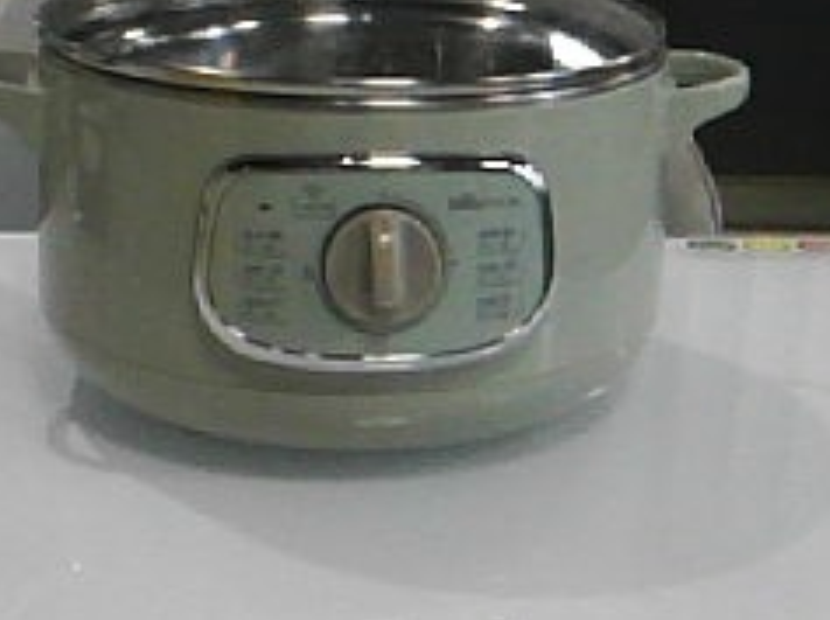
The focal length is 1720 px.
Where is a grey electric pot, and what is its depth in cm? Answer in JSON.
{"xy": [355, 155], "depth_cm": 55.7}
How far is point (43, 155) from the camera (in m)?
0.625
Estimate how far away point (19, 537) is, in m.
0.566
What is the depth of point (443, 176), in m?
0.561
